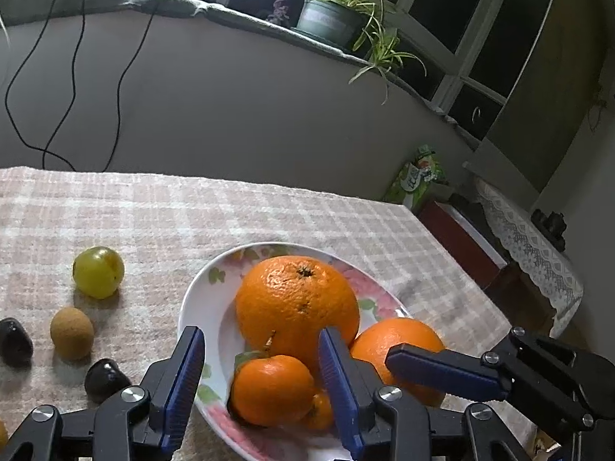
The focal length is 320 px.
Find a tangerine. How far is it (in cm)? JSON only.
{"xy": [289, 297], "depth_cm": 16.0}
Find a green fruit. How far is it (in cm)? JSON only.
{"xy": [98, 269], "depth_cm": 17.0}
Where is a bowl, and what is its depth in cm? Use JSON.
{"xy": [294, 454], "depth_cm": 12.7}
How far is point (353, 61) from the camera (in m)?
0.580
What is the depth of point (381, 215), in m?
0.445
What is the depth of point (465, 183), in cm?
111.2
